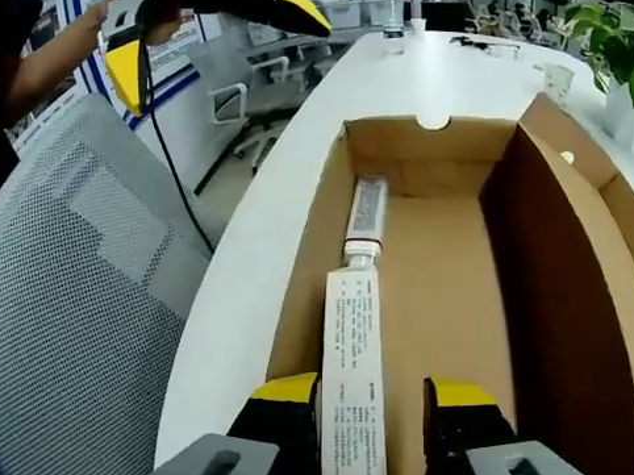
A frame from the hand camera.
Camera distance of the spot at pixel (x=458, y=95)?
About 41.8 cm

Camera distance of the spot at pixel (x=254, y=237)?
About 27.7 cm

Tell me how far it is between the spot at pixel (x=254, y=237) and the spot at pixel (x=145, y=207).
About 12.0 cm

